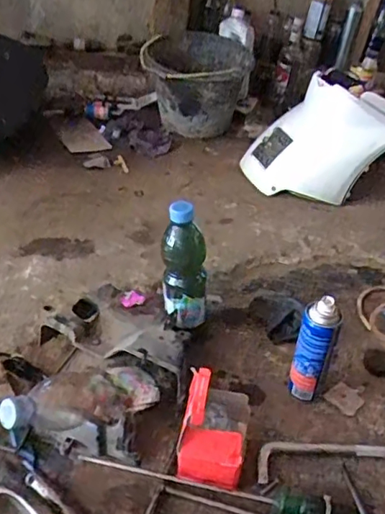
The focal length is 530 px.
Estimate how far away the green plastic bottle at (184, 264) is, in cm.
79.3
